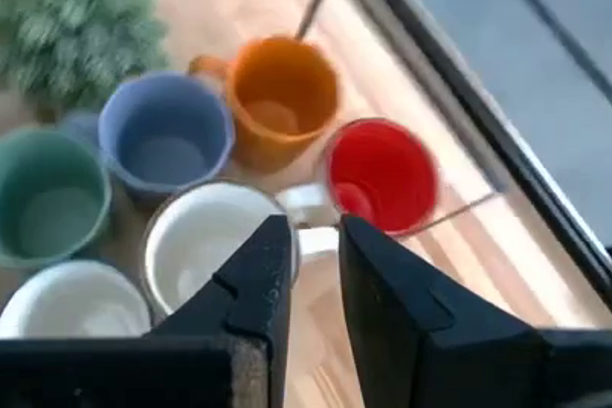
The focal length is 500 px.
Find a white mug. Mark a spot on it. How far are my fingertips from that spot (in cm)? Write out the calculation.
Where the fingertips would meet: pixel (319, 236), depth ≈ 10.9 cm
White mug: pixel (81, 301), depth ≈ 27.5 cm
Ahead = object depth - fingertip depth = 27.5 - 10.9 = 16.6 cm
Right of the fingertips ≈ -11.7 cm
Down from the fingertips ≈ 6.5 cm
Straight-line distance = √(ahead² + right² + down²) = √(16.6² + (-11.7)² + 6.5²) = 21.3 cm
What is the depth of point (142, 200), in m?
0.359
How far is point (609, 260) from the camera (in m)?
0.513
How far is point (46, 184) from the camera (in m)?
0.377
